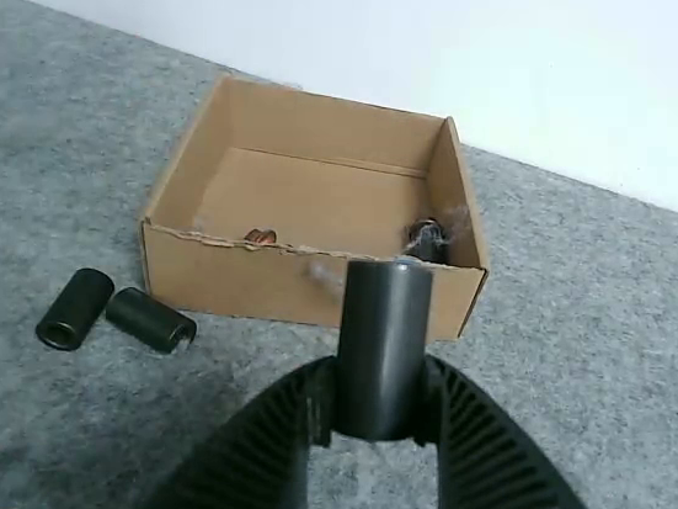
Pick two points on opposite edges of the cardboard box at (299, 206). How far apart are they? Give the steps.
Physical size ~ 15.1 cm
Endpoints: (156, 185), (481, 234)
Apparent size = sqrt((481 - 156)**2 + (234 - 185)**2) = 329 px
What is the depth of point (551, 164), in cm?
45.7
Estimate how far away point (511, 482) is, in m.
0.09
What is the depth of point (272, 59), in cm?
46.0
